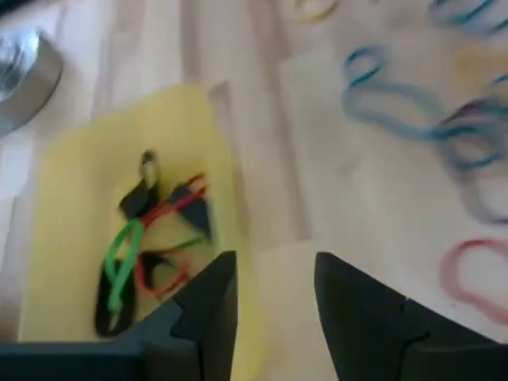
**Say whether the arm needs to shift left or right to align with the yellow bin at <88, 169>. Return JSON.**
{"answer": "left"}

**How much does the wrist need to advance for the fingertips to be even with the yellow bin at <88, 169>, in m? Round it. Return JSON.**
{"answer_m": 0.18}

